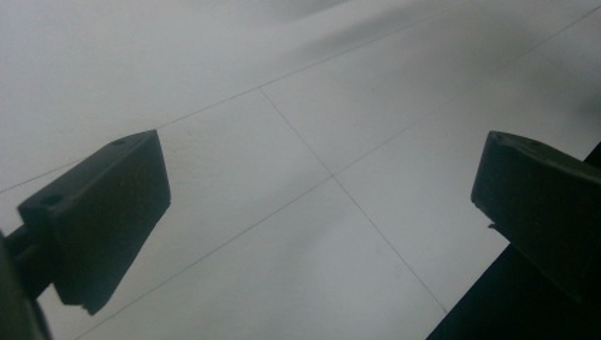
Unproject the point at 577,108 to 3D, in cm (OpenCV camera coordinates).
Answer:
(27.4, -6.1, 30.2)

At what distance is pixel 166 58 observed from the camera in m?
0.239

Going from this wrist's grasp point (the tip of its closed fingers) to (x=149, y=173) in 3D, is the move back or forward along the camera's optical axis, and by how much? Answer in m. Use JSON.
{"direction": "back", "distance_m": 0.030}

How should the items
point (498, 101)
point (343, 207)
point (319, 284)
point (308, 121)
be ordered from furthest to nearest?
point (498, 101) > point (308, 121) > point (343, 207) > point (319, 284)

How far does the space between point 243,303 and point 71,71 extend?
0.201 metres

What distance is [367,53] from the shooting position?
287 mm

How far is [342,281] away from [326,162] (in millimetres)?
81

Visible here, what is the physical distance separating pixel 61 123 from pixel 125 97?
0.042 meters

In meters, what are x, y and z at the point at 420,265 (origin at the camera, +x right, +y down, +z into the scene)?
(0.075, 0.060, 0.193)

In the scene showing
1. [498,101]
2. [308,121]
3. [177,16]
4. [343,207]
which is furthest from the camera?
[498,101]

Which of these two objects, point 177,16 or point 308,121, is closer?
point 308,121

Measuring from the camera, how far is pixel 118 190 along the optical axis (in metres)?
0.067

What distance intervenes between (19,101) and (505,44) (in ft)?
1.446

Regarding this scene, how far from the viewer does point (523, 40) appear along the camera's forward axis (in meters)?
0.347

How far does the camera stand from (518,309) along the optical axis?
7.41 inches

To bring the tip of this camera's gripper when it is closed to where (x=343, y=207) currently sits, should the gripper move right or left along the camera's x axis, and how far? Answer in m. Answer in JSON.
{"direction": "right", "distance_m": 0.024}

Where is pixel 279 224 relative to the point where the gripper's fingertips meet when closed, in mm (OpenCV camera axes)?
(-17, 38, 82)

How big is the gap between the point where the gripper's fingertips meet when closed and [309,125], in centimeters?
12.8

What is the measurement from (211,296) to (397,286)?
107 millimetres

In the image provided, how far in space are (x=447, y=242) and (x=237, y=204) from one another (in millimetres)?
140

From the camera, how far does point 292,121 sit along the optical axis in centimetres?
23.1

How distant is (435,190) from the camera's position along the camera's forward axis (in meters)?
0.224

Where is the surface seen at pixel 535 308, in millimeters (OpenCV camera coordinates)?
(146, 86, 190)

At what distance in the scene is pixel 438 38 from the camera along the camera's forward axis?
31.8cm

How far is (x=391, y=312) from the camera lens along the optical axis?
17.6 cm
